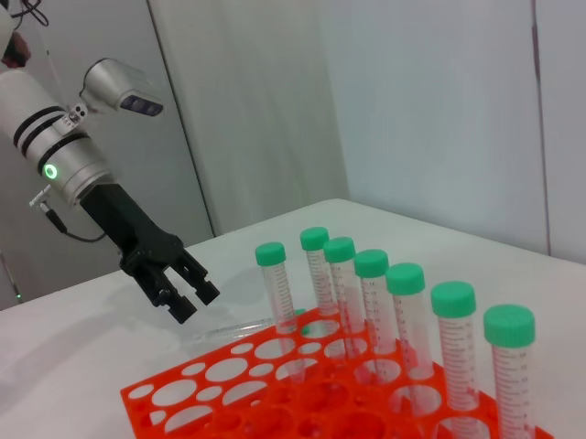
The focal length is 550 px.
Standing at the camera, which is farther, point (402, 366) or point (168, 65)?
point (168, 65)

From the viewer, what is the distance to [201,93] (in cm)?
175.8

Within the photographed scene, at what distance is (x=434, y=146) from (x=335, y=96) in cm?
21.9

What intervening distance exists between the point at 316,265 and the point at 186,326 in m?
0.235

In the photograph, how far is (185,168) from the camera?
6.744 feet

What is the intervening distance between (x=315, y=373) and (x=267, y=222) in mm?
542

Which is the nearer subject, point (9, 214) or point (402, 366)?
point (402, 366)

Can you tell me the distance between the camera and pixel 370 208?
864 millimetres

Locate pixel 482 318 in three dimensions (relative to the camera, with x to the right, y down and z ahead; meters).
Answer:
(0.163, 0.087, 0.497)

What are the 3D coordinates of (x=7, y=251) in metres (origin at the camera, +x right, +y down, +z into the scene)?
(-1.004, 0.103, 1.928)

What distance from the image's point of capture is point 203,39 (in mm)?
1607

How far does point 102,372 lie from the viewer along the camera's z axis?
53.3cm

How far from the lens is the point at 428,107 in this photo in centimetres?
68.5

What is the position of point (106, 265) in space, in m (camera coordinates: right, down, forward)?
(-0.709, 0.164, 2.052)

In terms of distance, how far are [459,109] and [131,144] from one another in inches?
60.48

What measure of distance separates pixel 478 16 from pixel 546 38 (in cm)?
8.7

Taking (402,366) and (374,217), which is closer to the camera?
(402,366)

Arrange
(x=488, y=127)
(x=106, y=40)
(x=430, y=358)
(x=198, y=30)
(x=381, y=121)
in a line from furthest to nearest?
1. (x=106, y=40)
2. (x=198, y=30)
3. (x=381, y=121)
4. (x=488, y=127)
5. (x=430, y=358)

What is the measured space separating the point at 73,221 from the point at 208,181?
0.502m

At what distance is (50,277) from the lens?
200.2 cm

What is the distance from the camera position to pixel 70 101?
72.68 inches

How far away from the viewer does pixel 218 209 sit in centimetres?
201.8

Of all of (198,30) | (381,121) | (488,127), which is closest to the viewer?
(488,127)
